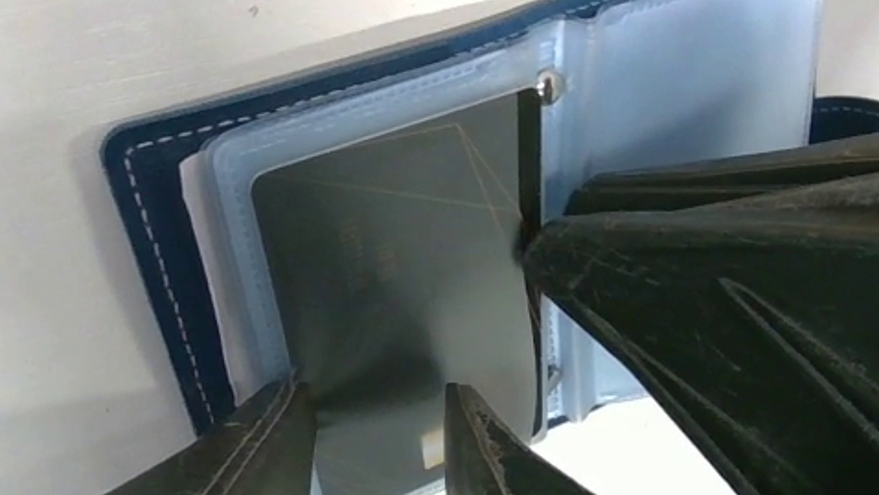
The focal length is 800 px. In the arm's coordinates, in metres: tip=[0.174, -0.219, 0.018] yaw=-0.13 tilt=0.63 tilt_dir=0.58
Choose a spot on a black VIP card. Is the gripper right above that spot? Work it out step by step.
Black VIP card: at (388, 216)
Going straight down, the gripper lands at: (351, 373)
Gap right in the picture ≈ 0.009 m
Gap up in the picture ≈ 0.031 m
Picture right, in the arm's axes = (cos(yaw), sin(yaw)) = (cos(-0.13), sin(-0.13)) = (0.992, -0.130)
Picture up, in the arm's axes = (-sin(yaw), cos(yaw)) = (0.130, 0.992)
Move = gap right × picture right + gap up × picture up = 0.009 × (0.992, -0.130) + 0.031 × (0.130, 0.992) = (0.013, 0.030) m
Target = tip + move = (0.174, -0.219) + (0.013, 0.030) = (0.187, -0.189) m
Distance to move = √(0.013² + 0.030²) = 0.033 m
Lined up (within 0.02 m)? 0.033 ≥ 0.02, so no
